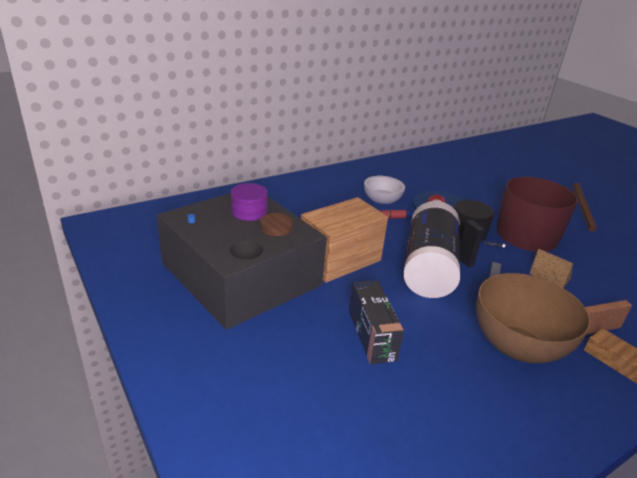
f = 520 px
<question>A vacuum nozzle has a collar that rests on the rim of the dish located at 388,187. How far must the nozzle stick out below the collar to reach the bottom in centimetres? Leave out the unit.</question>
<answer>2.1</answer>
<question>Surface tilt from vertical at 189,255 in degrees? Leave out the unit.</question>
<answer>0</answer>
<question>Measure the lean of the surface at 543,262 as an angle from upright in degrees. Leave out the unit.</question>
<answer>0</answer>
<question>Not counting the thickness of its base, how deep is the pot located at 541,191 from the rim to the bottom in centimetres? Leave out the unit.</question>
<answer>7.2</answer>
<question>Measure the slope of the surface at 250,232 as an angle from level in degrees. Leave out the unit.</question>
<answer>0</answer>
